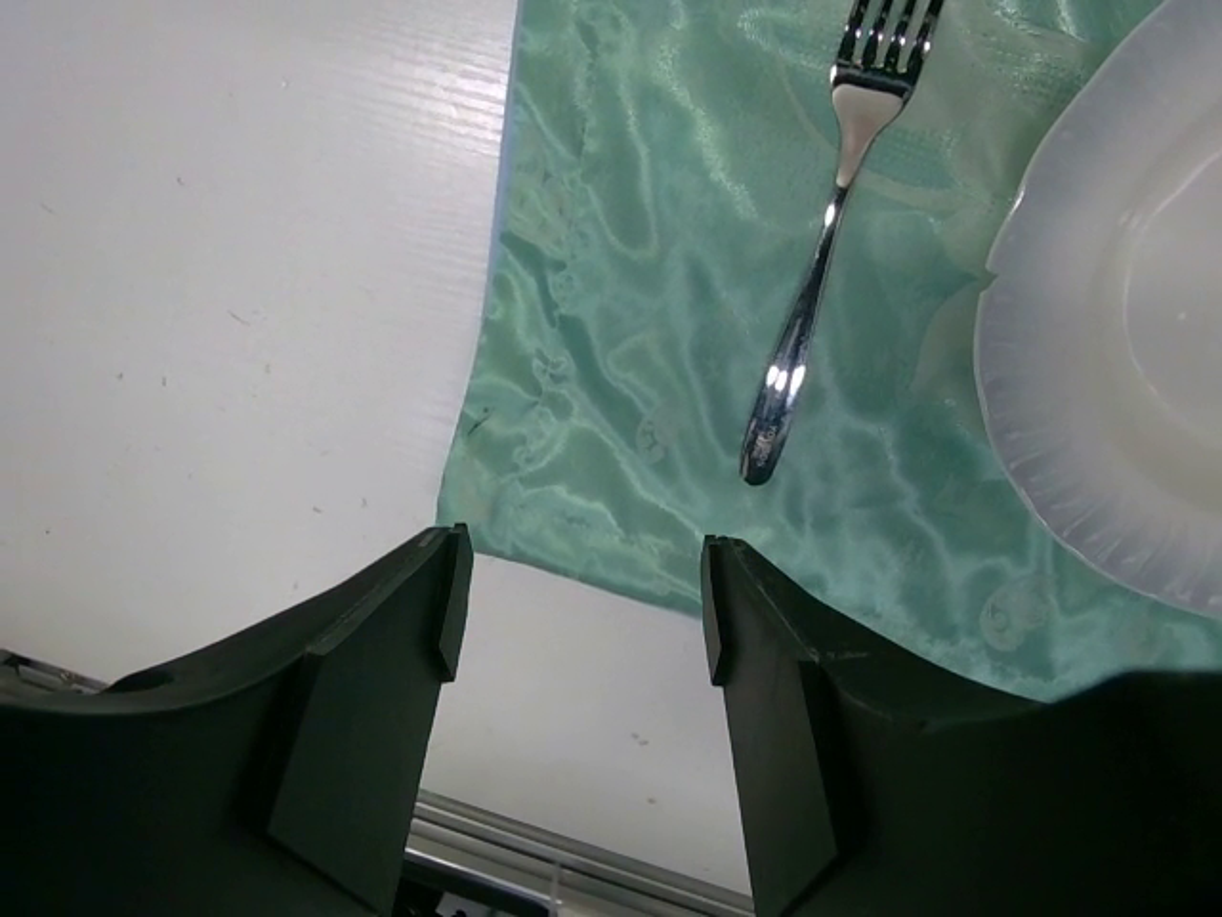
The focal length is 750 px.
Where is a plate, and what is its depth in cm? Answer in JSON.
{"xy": [1100, 310], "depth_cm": 23.6}
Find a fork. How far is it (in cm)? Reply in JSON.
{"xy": [881, 58], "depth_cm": 22.7}
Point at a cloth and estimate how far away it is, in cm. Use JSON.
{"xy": [673, 151], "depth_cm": 25.2}
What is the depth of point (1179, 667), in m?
0.277
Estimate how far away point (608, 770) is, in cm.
37.8
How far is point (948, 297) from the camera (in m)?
0.249
